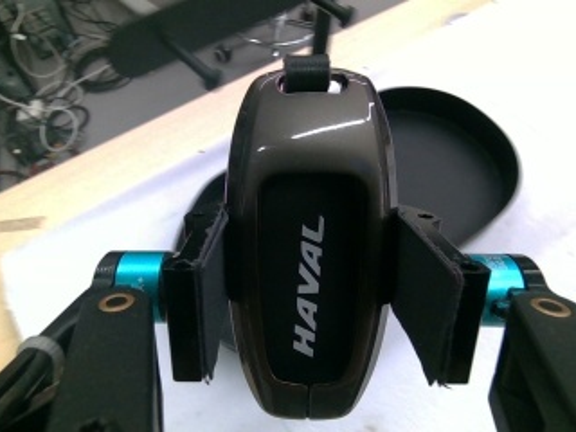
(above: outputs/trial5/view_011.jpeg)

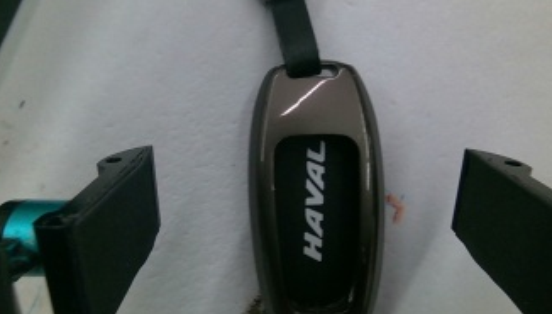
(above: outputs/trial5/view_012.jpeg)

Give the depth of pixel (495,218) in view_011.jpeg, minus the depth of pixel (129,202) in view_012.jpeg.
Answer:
8.9 in.
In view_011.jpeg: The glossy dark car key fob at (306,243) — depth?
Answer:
3.3 in.
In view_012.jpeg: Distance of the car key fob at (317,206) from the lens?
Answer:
4.7 in.
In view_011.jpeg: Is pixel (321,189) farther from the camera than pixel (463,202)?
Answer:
No.
